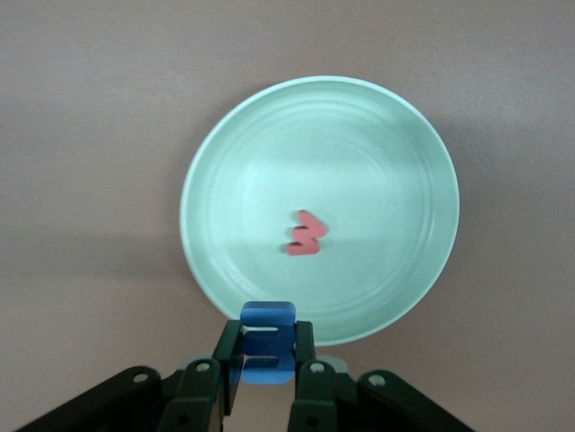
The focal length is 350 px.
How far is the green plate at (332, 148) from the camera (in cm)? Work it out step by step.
Real span ≈ 19.7 cm
Opposite edges: (191, 166), (451, 246)
Apparent span = √((451 − 191)² + (246 − 166)²) = 272 px
Depth = focal length × real span ÷ apparent span = 350 × 19.7 ÷ 272 = 25.3 cm
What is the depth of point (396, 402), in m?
0.098
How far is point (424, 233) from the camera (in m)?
0.271
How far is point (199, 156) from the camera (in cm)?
22.8
